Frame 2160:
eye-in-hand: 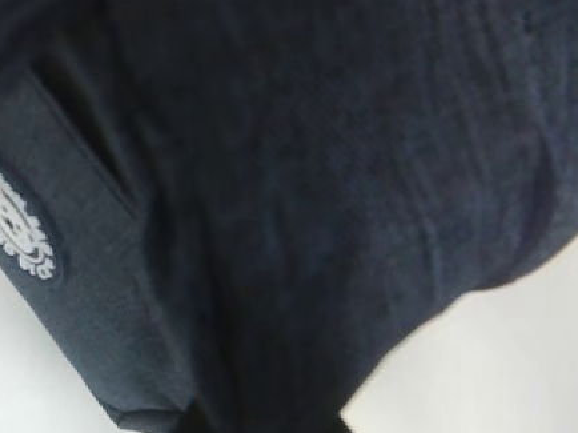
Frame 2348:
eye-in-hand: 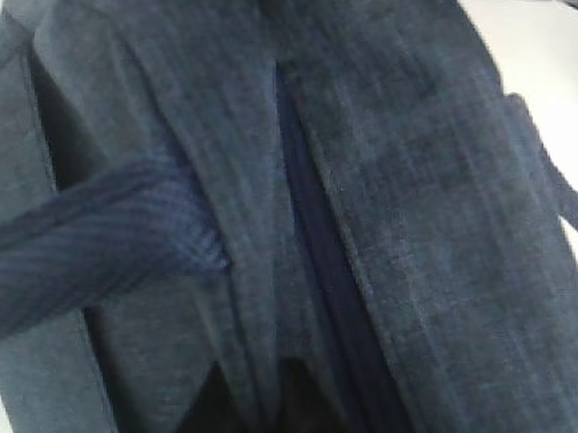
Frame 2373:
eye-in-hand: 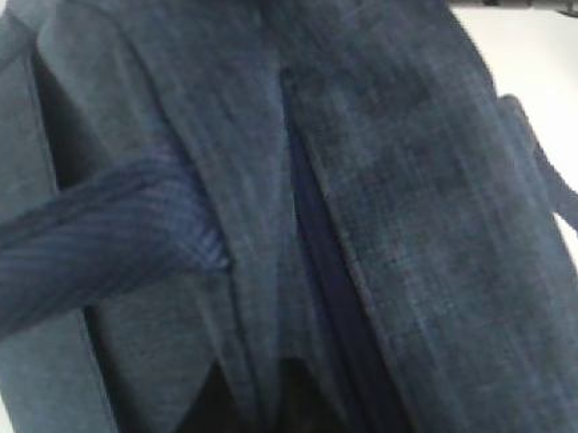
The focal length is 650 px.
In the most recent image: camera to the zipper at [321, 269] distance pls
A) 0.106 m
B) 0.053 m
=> A) 0.106 m
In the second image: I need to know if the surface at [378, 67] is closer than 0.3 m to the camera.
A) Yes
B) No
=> A) Yes
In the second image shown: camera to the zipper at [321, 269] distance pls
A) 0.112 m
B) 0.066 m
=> A) 0.112 m
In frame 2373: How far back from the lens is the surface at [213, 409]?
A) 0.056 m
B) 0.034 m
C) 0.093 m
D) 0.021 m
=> C) 0.093 m
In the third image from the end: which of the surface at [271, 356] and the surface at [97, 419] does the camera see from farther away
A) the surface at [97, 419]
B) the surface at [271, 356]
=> A) the surface at [97, 419]
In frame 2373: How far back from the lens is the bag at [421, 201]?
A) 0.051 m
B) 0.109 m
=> B) 0.109 m
